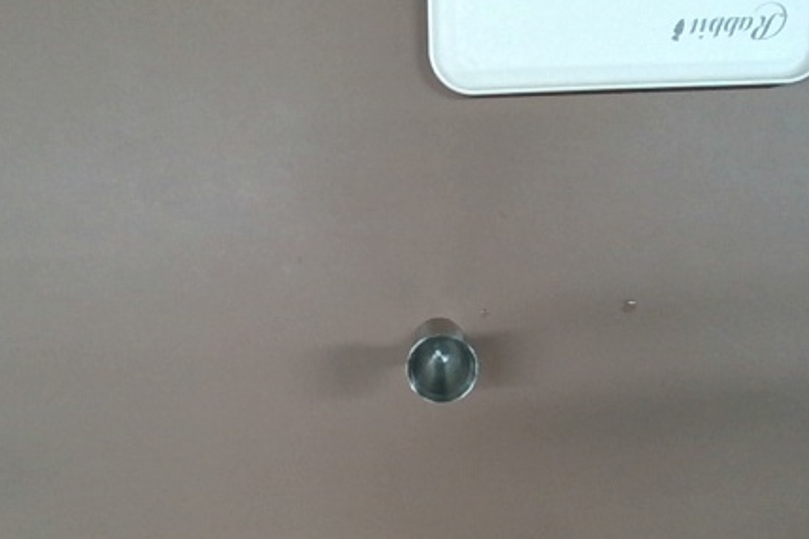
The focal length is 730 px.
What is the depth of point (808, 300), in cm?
59.1
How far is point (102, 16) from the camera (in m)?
0.58
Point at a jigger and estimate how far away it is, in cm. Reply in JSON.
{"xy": [440, 364], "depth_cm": 53.2}
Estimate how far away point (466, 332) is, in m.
0.60
